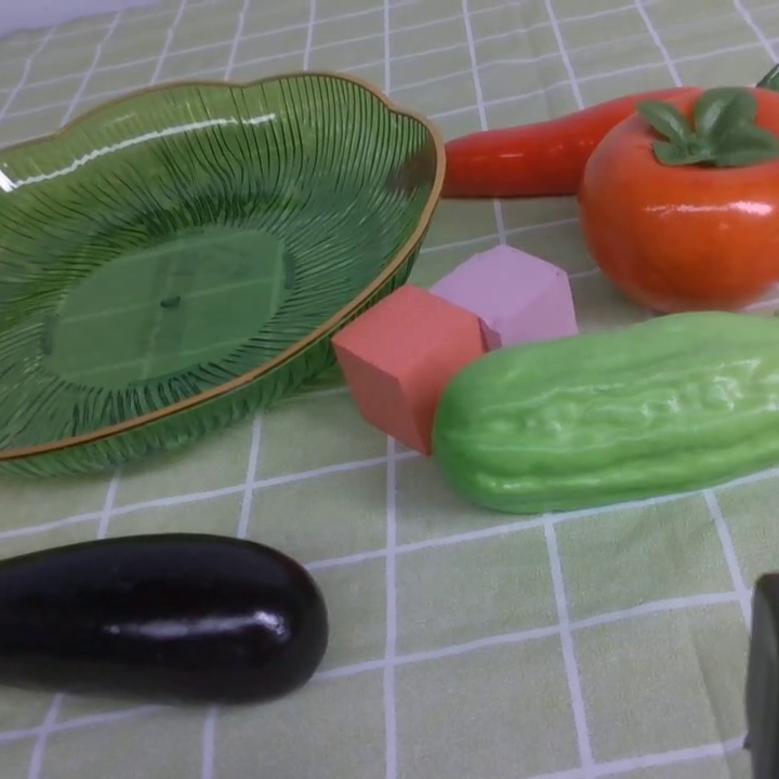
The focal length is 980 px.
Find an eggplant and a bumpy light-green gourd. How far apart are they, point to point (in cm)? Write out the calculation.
Eggplant: at (175, 618), depth ≈ 24.5 cm
Bumpy light-green gourd: at (647, 409), depth ≈ 25.6 cm
Difference in the image plane ≈ 13.0 cm
Depth difference = 25.6 − 24.5 = 1.1 cm
Distance = √(difference in the image plane² + depth difference²) = √(13.0² + 1.1²) = 13.0 cm
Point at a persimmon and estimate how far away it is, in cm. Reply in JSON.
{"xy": [710, 174], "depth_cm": 30.3}
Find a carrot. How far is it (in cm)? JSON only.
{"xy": [522, 160], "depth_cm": 40.4}
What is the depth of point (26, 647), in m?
0.252
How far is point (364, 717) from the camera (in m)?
0.250
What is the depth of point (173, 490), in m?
0.325
